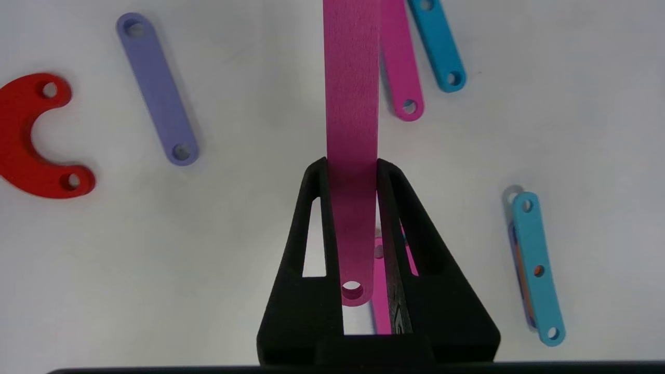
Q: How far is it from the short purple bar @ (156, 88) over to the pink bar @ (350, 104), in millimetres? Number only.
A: 131
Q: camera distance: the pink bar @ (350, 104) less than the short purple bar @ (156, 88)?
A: Yes
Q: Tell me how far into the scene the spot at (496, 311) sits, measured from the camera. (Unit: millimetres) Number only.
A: 251
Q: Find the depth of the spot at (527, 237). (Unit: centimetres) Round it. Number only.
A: 24
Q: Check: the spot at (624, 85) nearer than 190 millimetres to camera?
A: No
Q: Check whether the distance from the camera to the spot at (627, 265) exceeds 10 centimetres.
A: Yes
